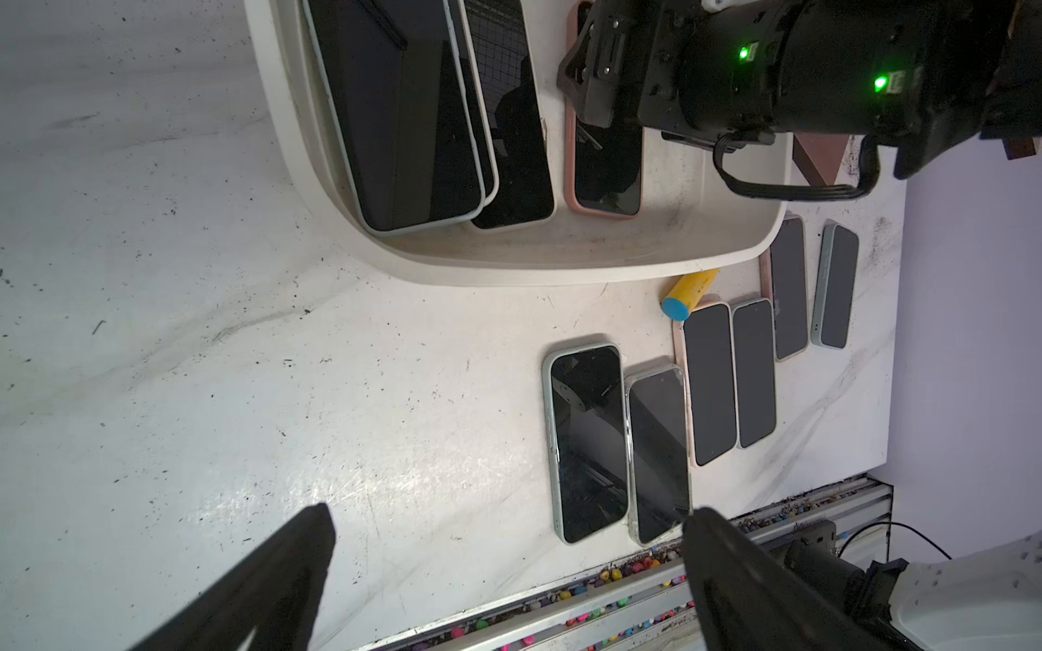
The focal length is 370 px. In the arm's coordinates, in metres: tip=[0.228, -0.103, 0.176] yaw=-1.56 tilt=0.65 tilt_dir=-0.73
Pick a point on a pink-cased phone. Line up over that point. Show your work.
Pink-cased phone: at (577, 206)
Where the gripper would land: (398, 402)
Error right in the picture ≈ 0.136 m
Error up in the picture ≈ 0.134 m
Picture right, in the arm's axes = (cos(yaw), sin(yaw)) = (cos(-1.56), sin(-1.56)) = (0.011, -1.000)
Picture up, in the arm's axes = (-sin(yaw), cos(yaw)) = (1.000, 0.011)
Move = error right × picture right + error up × picture up = 0.136 × (0.011, -1.000) + 0.134 × (1.000, 0.011) = (0.135, -0.135) m
Goal = tip + move = (0.228, -0.103) + (0.135, -0.135) = (0.363, -0.238) m
Length of the move = √(0.135² + (-0.135)²) = 0.191 m
Lined up before moving (within 0.02 m)? 0.191 ≥ 0.02, so no
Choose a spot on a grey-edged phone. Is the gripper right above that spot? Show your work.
Grey-edged phone: at (754, 315)
Where the gripper would land: (398, 402)
Error right in the picture ≈ 0.378 m
Error up in the picture ≈ 0.052 m
Picture right, in the arm's axes = (cos(yaw), sin(yaw)) = (cos(-1.56), sin(-1.56)) = (0.011, -1.000)
Picture up, in the arm's axes = (-sin(yaw), cos(yaw)) = (1.000, 0.011)
Move = error right × picture right + error up × picture up = 0.378 × (0.011, -1.000) + 0.052 × (1.000, 0.011) = (0.056, -0.377) m
Goal = tip + move = (0.228, -0.103) + (0.056, -0.377) = (0.284, -0.480) m
Length of the move = √(0.056² + (-0.377)²) = 0.381 m
Lined up (within 0.02 m)? 0.381 ≥ 0.02, so no
